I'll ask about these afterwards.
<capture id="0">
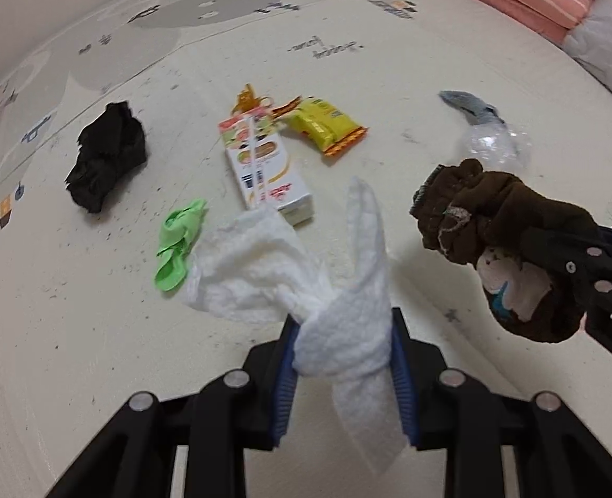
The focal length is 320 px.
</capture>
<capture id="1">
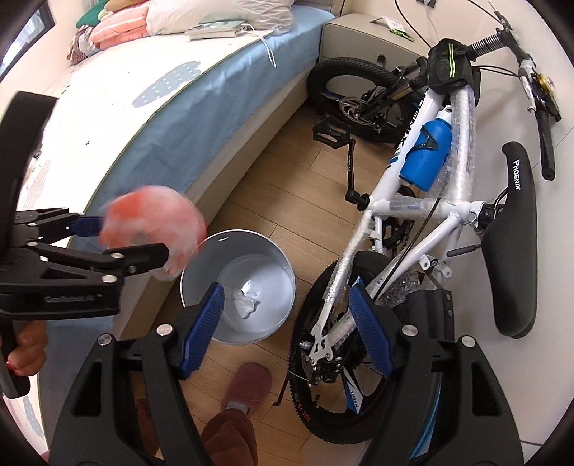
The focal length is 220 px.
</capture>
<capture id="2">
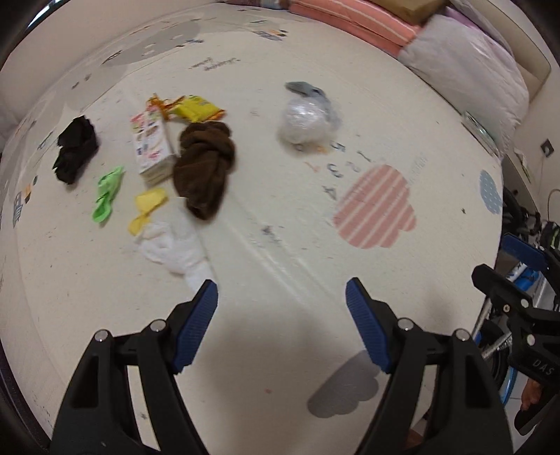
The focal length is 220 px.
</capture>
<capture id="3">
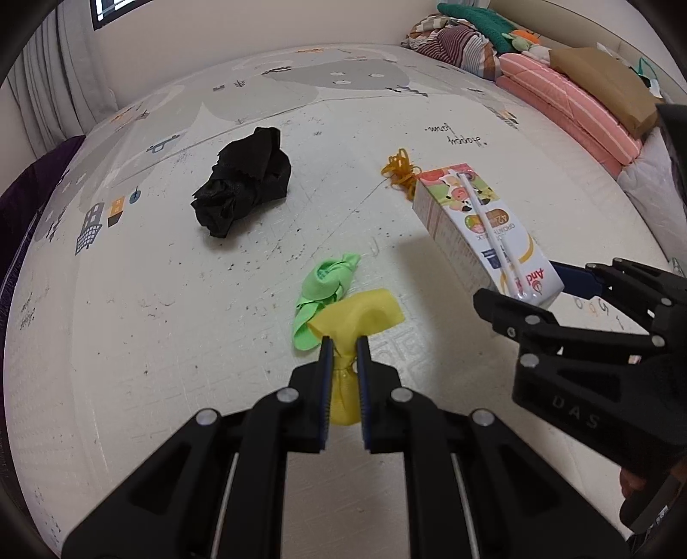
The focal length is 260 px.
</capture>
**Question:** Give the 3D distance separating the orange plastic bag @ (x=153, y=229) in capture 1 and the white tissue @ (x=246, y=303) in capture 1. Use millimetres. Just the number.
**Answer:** 520

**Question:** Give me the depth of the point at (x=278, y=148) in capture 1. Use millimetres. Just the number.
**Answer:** 829

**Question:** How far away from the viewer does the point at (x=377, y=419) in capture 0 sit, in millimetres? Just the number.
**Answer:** 99

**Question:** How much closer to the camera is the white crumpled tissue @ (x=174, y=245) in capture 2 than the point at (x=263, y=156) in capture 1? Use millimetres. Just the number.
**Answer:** 587

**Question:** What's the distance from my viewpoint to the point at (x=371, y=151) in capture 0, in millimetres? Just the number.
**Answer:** 319

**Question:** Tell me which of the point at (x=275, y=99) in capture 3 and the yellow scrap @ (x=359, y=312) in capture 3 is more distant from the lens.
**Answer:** point at (x=275, y=99) in capture 3

